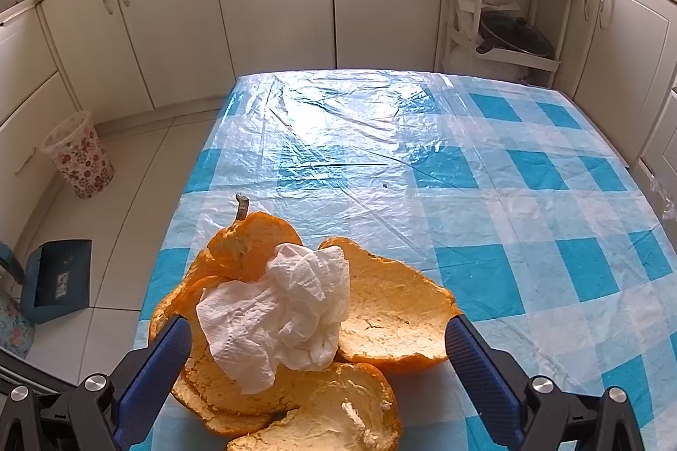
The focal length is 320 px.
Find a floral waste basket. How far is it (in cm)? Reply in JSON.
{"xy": [79, 152], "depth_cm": 79.1}
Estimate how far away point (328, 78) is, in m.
0.36
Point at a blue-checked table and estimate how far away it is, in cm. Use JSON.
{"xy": [521, 203], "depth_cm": 22.3}
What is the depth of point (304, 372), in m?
0.14
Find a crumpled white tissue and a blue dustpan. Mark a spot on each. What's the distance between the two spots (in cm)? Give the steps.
Crumpled white tissue: pixel (282, 311), depth ≈ 13.6 cm
Blue dustpan: pixel (59, 280), depth ≈ 68.5 cm
Gap in the image plane ≈ 74.9 cm
Depth gap = 68.5 − 13.6 = 54.9 cm
Total distance = √(gap in the image plane² + depth gap²) = √(74.9² + 54.9²) = 92.9 cm
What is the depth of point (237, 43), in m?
0.93
